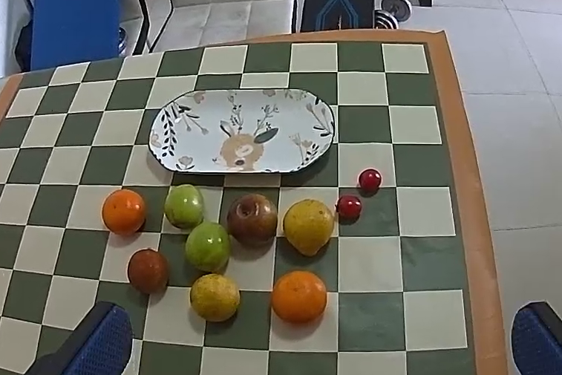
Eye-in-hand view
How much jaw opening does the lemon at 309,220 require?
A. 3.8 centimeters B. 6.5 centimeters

B. 6.5 centimeters

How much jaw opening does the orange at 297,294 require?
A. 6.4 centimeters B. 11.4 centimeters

A. 6.4 centimeters

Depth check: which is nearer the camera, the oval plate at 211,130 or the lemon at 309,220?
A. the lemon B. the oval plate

A. the lemon

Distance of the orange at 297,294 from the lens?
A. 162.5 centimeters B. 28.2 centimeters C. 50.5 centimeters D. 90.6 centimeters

C. 50.5 centimeters

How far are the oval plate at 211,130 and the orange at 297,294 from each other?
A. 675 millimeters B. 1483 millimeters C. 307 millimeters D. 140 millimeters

C. 307 millimeters

